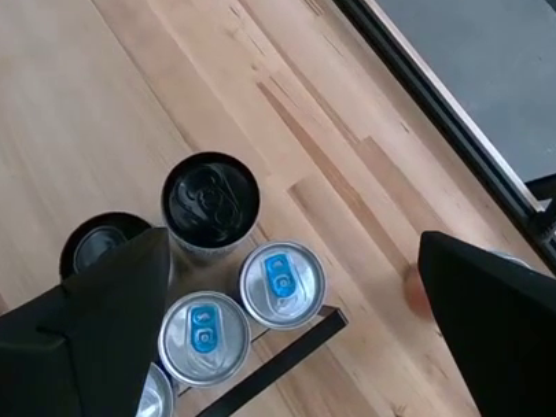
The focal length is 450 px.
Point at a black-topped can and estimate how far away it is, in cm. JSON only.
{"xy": [210, 199], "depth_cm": 24.9}
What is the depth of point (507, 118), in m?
1.52
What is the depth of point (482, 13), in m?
1.62
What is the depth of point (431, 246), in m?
0.10
